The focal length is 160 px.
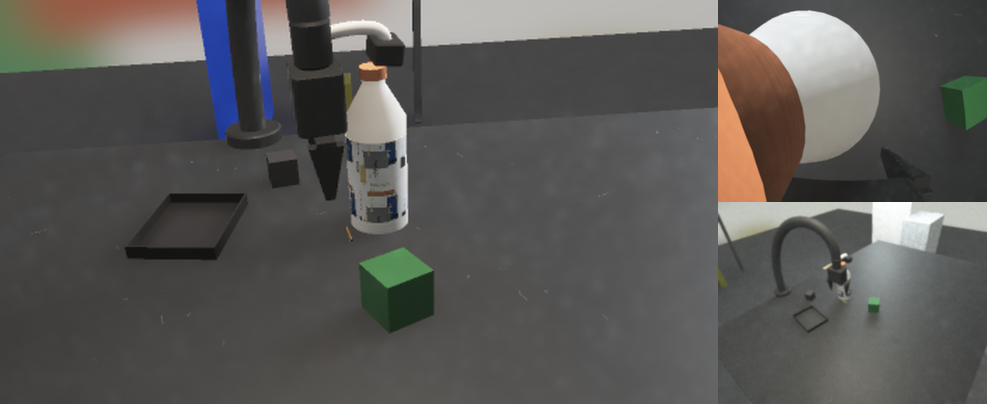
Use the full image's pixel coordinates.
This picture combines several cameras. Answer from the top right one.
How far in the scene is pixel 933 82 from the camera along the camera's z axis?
0.202 m

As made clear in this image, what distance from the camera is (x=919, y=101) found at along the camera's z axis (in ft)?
0.677

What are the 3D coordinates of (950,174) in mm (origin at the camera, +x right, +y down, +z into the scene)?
(178, 133, 234)

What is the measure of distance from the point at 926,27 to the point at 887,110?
0.124 metres

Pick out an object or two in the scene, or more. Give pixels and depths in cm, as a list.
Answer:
- bottle (747,110): 0.9 cm
- block (966,101): 15.7 cm

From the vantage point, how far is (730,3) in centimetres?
16.7

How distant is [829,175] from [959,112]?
7.76 inches

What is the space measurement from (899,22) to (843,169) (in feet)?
0.699

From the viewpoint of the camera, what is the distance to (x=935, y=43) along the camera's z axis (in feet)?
0.633

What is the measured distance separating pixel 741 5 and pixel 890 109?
10.41 inches

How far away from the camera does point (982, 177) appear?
0.245 metres

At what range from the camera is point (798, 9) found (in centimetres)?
17.8

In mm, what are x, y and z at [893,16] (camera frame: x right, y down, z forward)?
(55, -107, 185)

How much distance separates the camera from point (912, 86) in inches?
7.96

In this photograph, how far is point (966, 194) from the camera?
9.82 inches

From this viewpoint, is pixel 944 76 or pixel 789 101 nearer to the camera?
pixel 789 101
